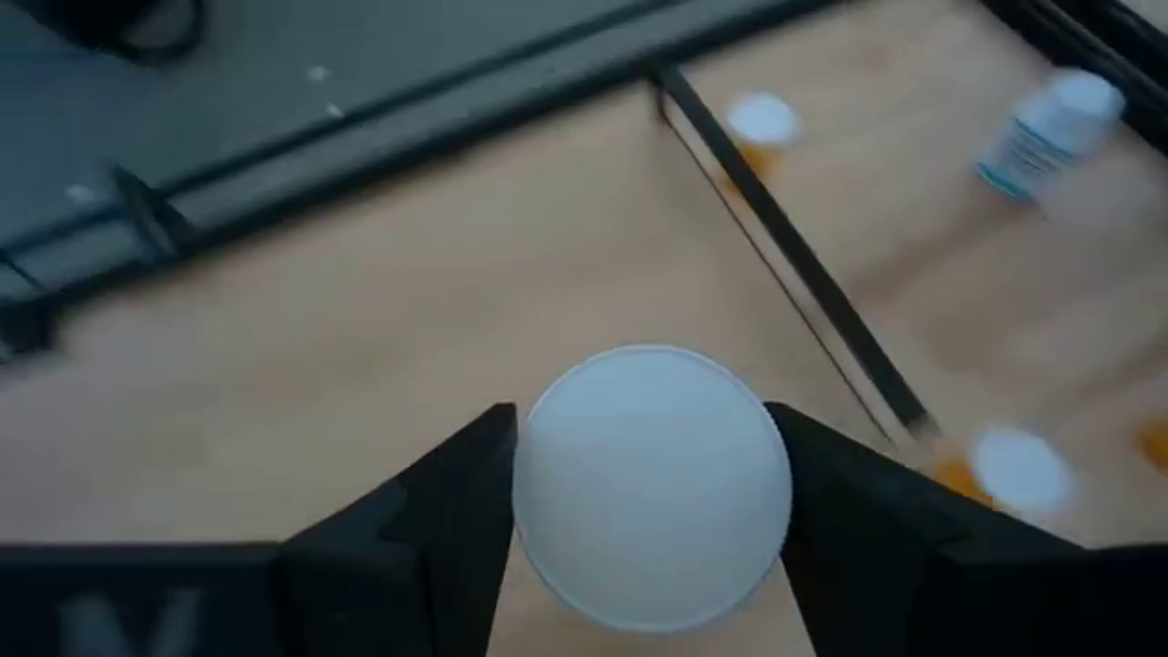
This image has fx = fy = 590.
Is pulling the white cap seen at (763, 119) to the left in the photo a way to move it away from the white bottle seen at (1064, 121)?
yes

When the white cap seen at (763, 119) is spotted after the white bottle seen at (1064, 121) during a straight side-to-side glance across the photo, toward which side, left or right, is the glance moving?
left

